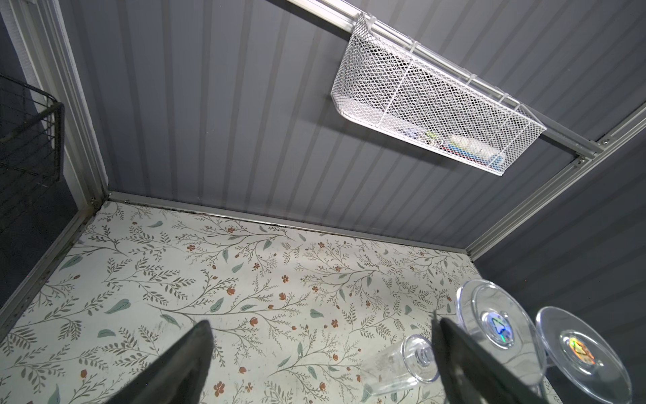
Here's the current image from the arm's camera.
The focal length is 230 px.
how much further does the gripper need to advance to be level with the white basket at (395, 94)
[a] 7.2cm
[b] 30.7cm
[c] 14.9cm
[b] 30.7cm
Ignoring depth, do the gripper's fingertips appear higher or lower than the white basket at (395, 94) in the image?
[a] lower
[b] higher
[a] lower
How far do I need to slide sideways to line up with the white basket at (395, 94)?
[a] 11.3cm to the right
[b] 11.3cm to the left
[a] 11.3cm to the right
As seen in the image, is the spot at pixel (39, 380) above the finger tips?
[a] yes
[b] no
[b] no
